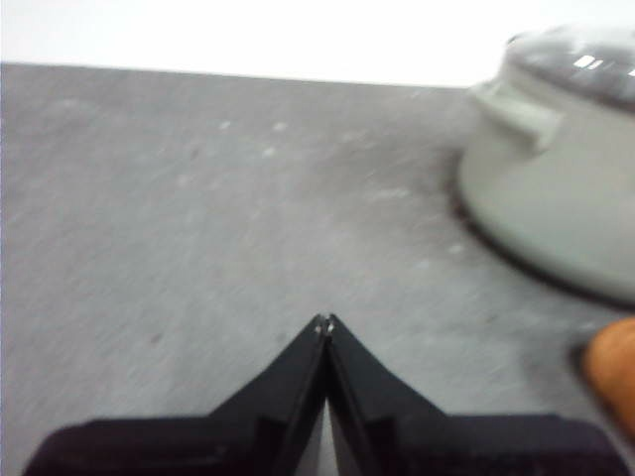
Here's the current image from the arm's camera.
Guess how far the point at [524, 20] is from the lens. 72.4 cm
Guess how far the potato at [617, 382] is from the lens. 24.5 cm
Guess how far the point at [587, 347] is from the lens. 29.4 cm
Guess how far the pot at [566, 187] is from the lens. 29.5 cm
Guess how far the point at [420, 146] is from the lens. 53.8 cm
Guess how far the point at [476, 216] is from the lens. 37.3 cm
